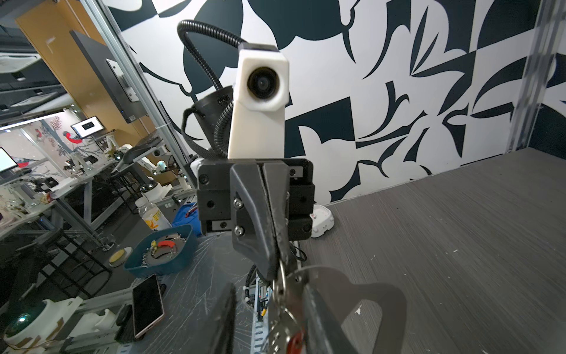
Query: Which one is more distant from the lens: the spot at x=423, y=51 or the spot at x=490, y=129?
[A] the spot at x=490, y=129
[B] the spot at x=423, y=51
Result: A
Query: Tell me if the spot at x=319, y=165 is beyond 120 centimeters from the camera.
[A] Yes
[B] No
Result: B
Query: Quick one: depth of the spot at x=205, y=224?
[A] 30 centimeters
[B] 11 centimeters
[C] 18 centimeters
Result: C
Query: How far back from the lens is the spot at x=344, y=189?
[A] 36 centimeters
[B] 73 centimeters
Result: B
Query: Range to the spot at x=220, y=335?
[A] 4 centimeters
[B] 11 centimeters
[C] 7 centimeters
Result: C
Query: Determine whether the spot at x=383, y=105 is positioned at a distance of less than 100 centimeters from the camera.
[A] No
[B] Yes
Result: B
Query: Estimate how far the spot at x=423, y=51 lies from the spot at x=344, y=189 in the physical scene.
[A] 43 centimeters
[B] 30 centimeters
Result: A
